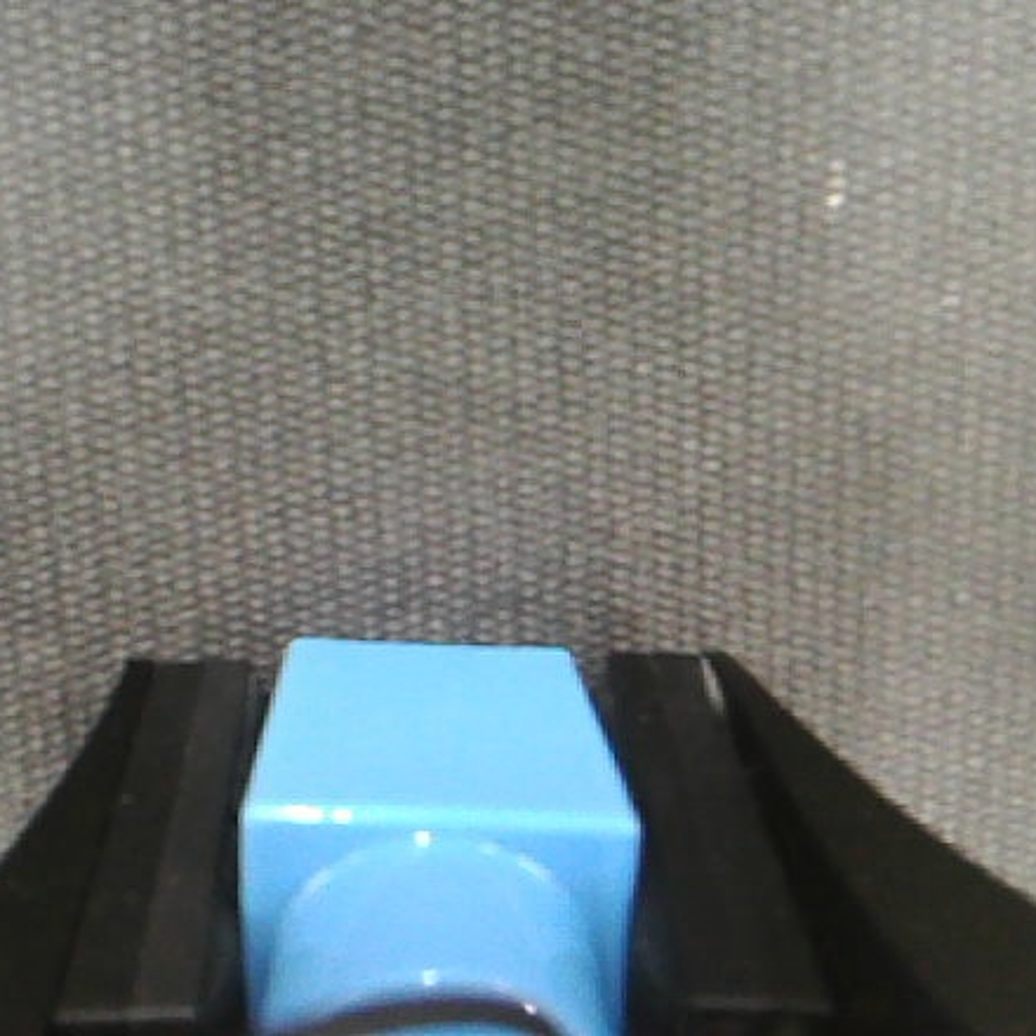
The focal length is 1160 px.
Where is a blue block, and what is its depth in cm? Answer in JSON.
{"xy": [427, 766], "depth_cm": 8.9}
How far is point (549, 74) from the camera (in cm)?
11.8
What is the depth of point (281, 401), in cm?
12.4
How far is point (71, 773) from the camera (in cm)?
9.1
